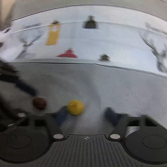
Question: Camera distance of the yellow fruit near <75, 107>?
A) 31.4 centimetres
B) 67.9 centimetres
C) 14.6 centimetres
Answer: C

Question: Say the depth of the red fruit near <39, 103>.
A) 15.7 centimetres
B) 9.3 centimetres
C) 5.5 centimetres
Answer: A

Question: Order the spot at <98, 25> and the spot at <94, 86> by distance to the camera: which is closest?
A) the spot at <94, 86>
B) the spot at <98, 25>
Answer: A

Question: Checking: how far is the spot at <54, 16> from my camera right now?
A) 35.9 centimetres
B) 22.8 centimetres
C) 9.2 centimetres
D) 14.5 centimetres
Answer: A

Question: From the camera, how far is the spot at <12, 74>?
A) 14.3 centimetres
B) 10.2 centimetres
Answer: A

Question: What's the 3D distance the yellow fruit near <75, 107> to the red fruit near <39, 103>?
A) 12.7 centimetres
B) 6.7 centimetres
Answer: B

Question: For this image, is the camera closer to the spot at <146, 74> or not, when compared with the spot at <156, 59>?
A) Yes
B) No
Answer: A

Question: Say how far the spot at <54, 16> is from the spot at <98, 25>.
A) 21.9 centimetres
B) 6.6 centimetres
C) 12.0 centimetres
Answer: A

